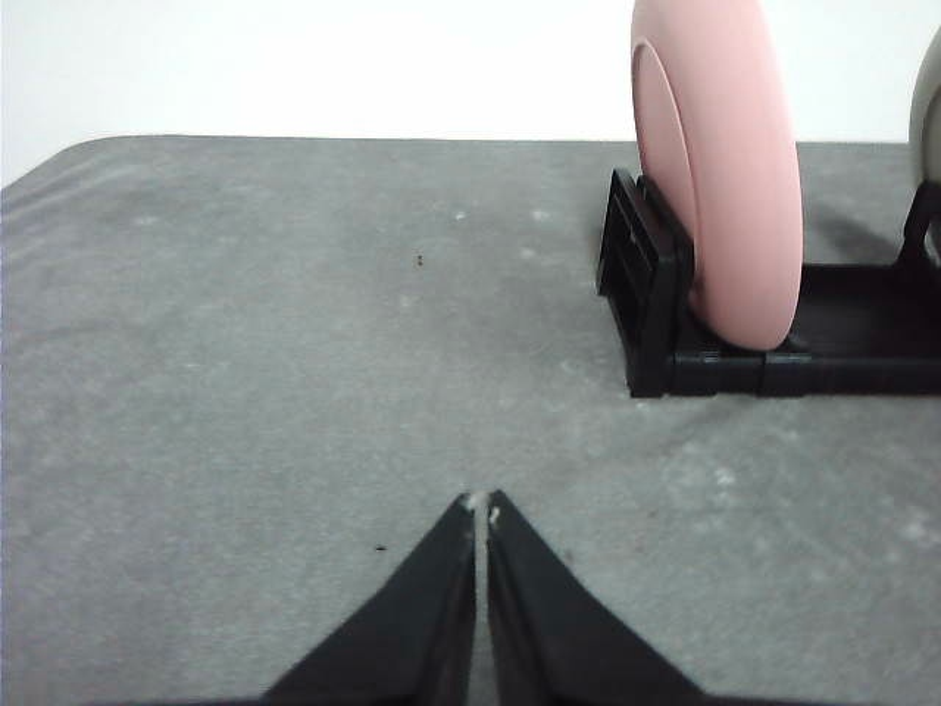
(1) Where's the pink plate located at [724, 163] relative to the claw, left or right?
Solution: To bring the tool in line with the pink plate located at [724, 163], nudge it right.
(2) Quick check: fingertips to the pink plate located at [724, 163], along the approach axis, how far? No need to be exact.
Solution: To be level with the pink plate located at [724, 163], the gripper must still advance 161 mm.
(3) Am I supposed to move up or down in my camera frame to point at the pink plate located at [724, 163]?
Solution: To line up on the pink plate located at [724, 163], the camera view shows the gripper should go up.
